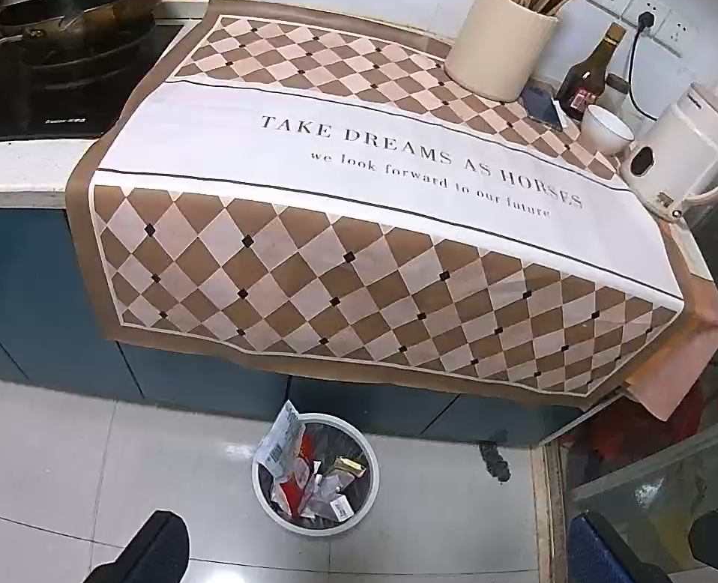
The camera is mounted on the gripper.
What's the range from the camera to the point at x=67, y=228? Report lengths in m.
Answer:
Estimated at 0.51 m.
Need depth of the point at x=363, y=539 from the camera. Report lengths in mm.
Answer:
That's 985 mm.
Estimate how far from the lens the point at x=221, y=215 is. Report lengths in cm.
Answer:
About 49 cm from the camera.
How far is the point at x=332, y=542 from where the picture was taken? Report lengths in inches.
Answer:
I'd say 38 in.
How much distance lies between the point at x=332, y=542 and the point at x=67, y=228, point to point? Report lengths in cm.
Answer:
About 88 cm apart.
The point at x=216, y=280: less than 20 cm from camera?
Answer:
no
